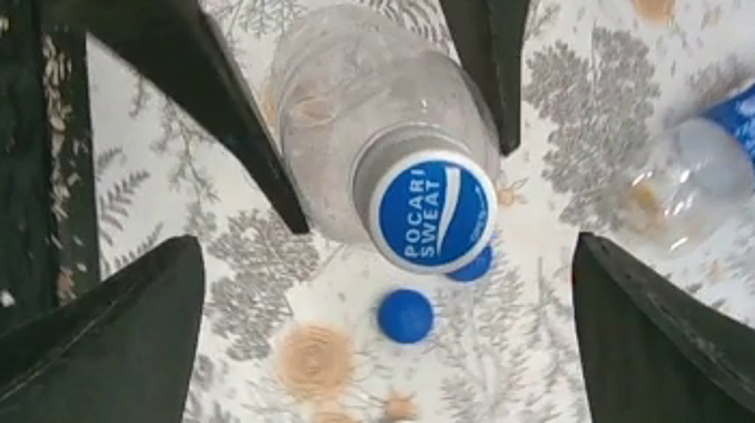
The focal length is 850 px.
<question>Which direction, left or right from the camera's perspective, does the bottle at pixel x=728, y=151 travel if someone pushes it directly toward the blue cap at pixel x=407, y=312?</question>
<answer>Left</answer>
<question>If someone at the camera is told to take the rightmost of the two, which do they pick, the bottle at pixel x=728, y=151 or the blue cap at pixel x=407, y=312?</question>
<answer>The bottle</answer>
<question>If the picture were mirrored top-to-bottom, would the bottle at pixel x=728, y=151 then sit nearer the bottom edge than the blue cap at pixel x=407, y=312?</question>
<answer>Yes</answer>
